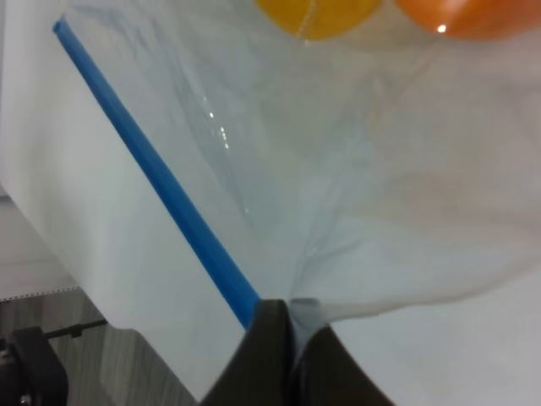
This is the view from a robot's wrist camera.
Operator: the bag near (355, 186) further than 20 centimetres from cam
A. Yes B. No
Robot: A
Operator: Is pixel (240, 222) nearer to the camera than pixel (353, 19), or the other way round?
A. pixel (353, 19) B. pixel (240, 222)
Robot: A
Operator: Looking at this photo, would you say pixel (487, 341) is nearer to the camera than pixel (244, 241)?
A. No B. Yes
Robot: B
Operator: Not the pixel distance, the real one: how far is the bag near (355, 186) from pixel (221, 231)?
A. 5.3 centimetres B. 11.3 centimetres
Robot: B
